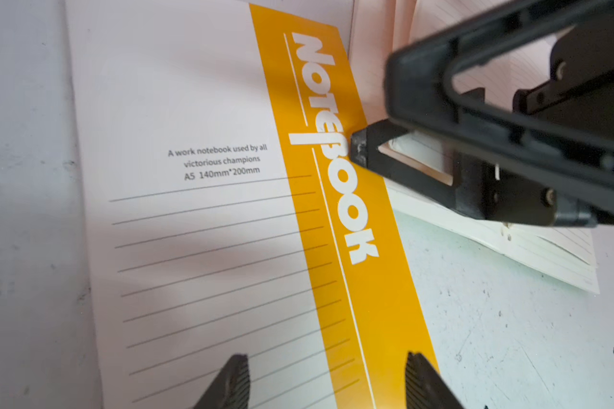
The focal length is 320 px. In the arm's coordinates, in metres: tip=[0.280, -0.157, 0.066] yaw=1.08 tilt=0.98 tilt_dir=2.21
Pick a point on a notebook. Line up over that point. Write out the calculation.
Notebook: at (247, 255)
Where the gripper would land: (256, 358)
Error right in the image ≈ -0.008 m
Error up in the image ≈ 0.040 m
Image right, in the arm's axes = (cos(yaw), sin(yaw)) = (cos(1.08), sin(1.08)) = (0.471, 0.882)
Image up, in the arm's axes = (-sin(yaw), cos(yaw)) = (-0.882, 0.471)
Move = error right × image right + error up × image up = -0.008 × (0.471, 0.882) + 0.040 × (-0.882, 0.471) = (-0.039, 0.012) m
New position = tip + move = (0.280, -0.157) + (-0.039, 0.012) = (0.241, -0.145) m
Distance to move = √((-0.039)² + 0.012²) = 0.041 m
Lined up already (within 0.02 m)? 0.041 ≥ 0.02, so no
